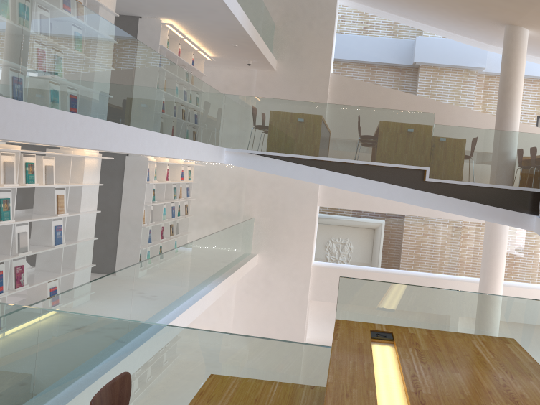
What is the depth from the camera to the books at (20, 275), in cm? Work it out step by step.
Edges: (19, 265), (20, 287)
Physical span across the line of sight ≈ 21.3 cm
Span in pixels = √((20 − 19)² + (287 − 265)²) = 22 px
Focal length ≈ 640 px
Depth = focal length × physical span / span in pixels = 640 × 21.3 / 22 = 619.6 cm
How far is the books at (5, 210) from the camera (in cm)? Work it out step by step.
Edges: (5, 197), (5, 221)
Physical span across the line of sight ≈ 20.9 cm
Span in pixels = 221 − 197 = 24 px
Depth = focal length × physical span / span in pixels = 640 × 20.9 / 24 = 557.3 cm
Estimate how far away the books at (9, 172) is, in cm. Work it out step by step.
Edges: (8, 161), (9, 184)
Physical span across the line of sight ≈ 20.8 cm
Span in pixels = √((9 − 8)² + (184 − 161)²) = 23 px
Depth = focal length × physical span / span in pixels = 640 × 20.8 / 23 = 578.8 cm
